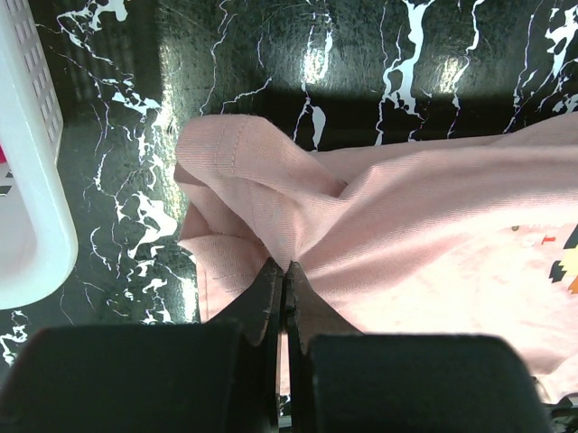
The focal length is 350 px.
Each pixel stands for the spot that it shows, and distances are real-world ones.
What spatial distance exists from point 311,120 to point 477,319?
28.4cm

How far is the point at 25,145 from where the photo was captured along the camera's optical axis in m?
0.108

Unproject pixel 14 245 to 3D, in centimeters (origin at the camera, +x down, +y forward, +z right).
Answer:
(1.1, 14.8, -11.7)

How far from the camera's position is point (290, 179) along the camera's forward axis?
0.449ft

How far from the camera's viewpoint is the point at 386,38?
0.666 ft

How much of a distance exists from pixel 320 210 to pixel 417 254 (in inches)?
2.77

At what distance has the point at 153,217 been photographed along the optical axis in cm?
25.0

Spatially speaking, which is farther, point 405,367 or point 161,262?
point 161,262

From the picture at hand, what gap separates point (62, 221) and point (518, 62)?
0.871 feet

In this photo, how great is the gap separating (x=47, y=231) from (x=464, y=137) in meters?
0.250

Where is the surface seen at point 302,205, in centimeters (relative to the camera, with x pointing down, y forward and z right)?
(-0.6, 13.7, 0.5)

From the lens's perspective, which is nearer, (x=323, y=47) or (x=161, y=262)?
(x=323, y=47)

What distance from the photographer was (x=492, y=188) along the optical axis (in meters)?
0.179

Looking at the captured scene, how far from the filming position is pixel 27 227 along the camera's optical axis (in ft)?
0.505

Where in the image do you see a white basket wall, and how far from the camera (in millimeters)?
(27, 199), 118 millimeters

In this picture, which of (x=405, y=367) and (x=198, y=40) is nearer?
(x=405, y=367)

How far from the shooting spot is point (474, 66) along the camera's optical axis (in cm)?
21.8

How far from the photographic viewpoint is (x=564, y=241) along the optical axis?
12.39 inches
